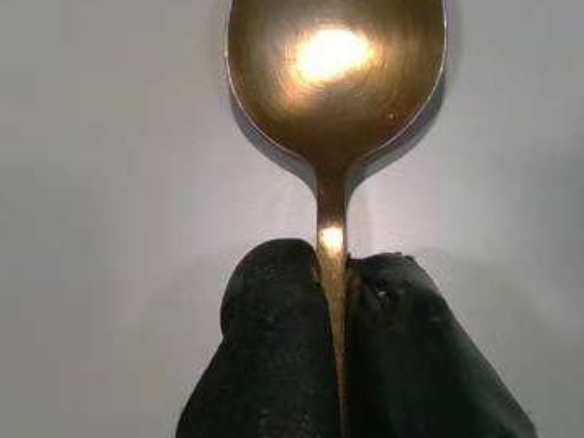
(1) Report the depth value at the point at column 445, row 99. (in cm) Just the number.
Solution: 11.7
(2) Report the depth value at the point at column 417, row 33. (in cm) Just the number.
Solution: 10.9
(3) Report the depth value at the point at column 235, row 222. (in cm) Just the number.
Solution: 11.8
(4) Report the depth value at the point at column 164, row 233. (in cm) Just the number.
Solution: 11.9
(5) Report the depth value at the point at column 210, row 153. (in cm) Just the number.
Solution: 12.1
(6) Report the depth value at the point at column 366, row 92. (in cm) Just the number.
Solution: 11.1
